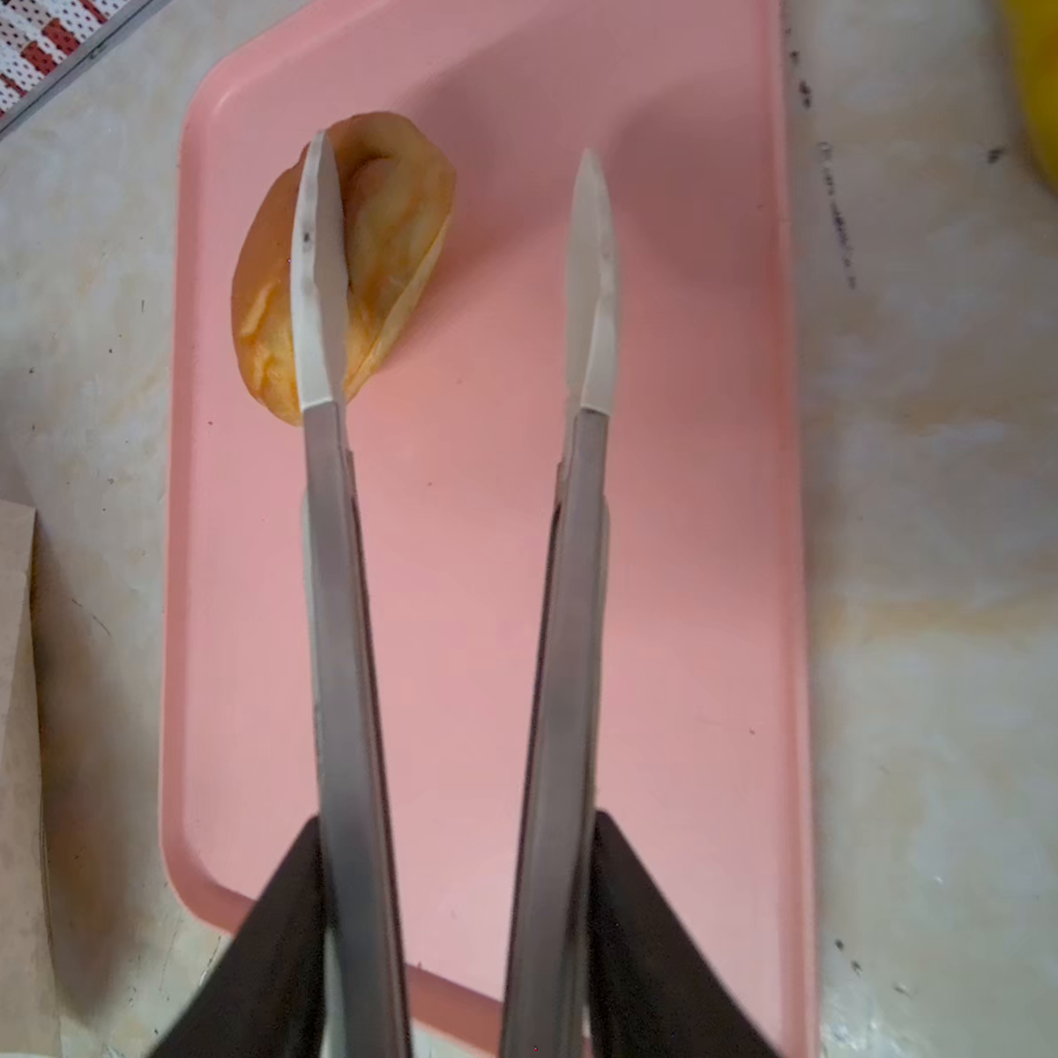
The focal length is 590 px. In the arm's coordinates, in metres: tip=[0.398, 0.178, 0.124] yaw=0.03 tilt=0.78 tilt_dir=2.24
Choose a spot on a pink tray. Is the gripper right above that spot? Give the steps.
Pink tray: at (463, 597)
Spot straight below the gripper: (443, 856)
Gap right in the image ≈ -0.055 m, ignoring height (the point only appears right of the landing spot because of the viewpoint)
Gap up in the image ≈ 0.040 m
Image right, in the arm's axes = (cos(yaw), sin(yaw)) = (cos(0.03), sin(0.03)) = (1.000, 0.030)
Image up, in the arm's axes = (-sin(yaw), cos(yaw)) = (-0.030, 1.000)
Move = gap right * image right + gap up * image up = -0.055 * (1.000, 0.030) + 0.040 * (-0.030, 1.000) = (-0.056, 0.038) m
New position = tip + move = (0.398, 0.178) + (-0.056, 0.038) = (0.342, 0.216) m
Length of the move = sqrt((-0.056)^2 + 0.038^2) = 0.068 m
Lined up (within 0.02 m)? 0.068 >= 0.02, so no
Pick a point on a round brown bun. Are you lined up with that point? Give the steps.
Round brown bun: at (388, 249)
Spot straight below the gripper: (443, 856)
Gap right in the image ≈ -0.046 m
Gap up in the image ≈ 0.133 m
Image right, in the arm's axes = (cos(yaw), sin(yaw)) = (cos(0.03), sin(0.03)) = (1.000, 0.030)
Image up, in the arm's axes = (-sin(yaw), cos(yaw)) = (-0.030, 1.000)
Move = gap right * image right + gap up * image up = -0.046 * (1.000, 0.030) + 0.133 * (-0.030, 1.000) = (-0.050, 0.132) m
New position = tip + move = (0.398, 0.178) + (-0.050, 0.132) = (0.348, 0.310) m
Length of the move = sqrt((-0.050)^2 + 0.132^2) = 0.141 m
Lined up (within 0.02 m)? 0.141 >= 0.02, so no
